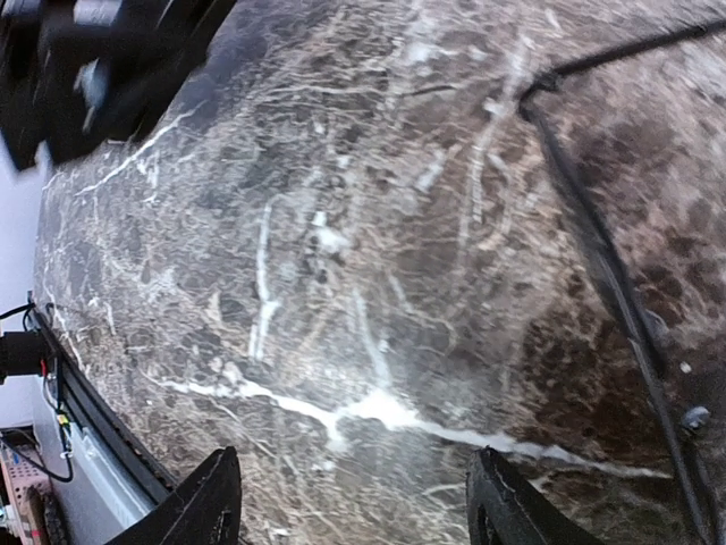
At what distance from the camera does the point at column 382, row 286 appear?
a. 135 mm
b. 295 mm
a
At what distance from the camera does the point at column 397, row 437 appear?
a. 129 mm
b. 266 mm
a
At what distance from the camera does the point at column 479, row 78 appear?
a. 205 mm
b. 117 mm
b
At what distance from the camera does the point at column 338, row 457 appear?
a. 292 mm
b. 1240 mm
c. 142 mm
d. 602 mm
c
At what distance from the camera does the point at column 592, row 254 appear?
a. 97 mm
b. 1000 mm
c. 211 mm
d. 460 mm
a
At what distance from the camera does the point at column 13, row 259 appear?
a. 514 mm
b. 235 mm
a
